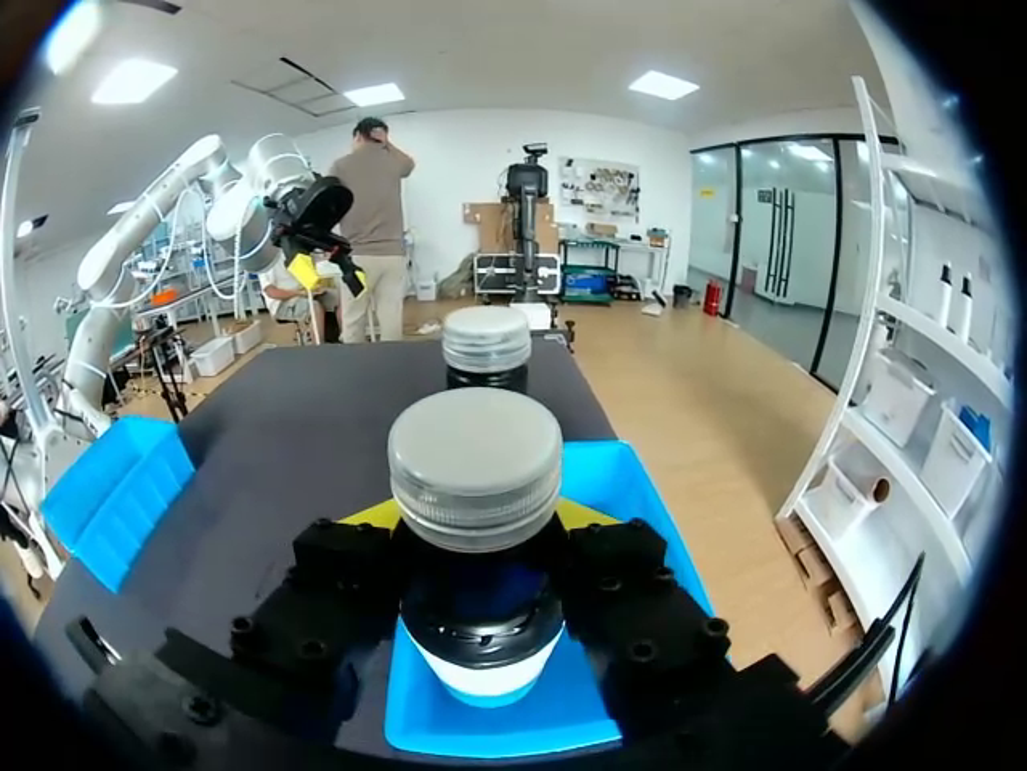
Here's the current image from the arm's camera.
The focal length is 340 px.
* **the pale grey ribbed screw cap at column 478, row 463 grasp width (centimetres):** 4.0
